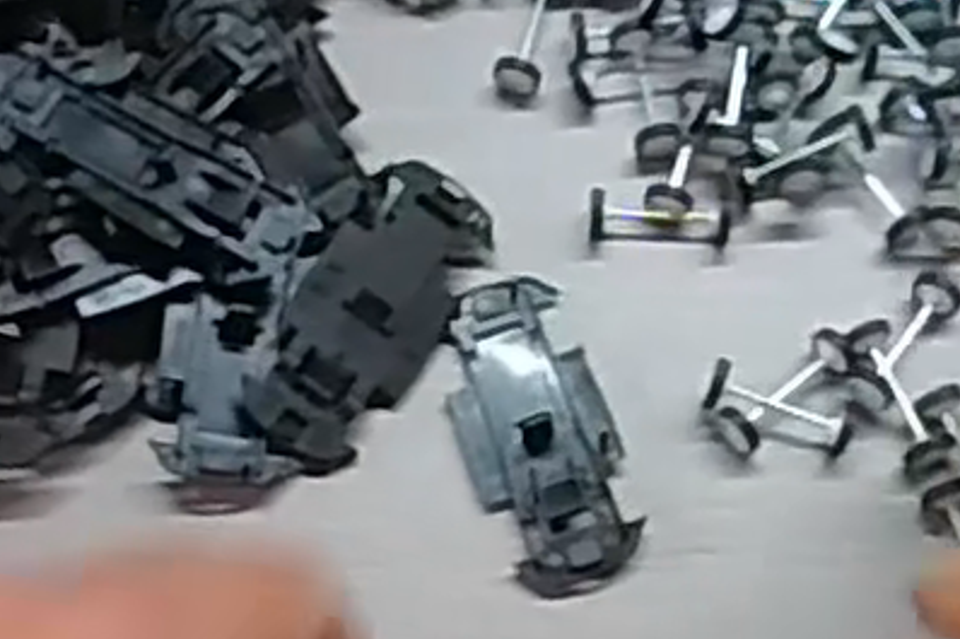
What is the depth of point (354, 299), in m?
0.338
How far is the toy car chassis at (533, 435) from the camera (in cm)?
33.6
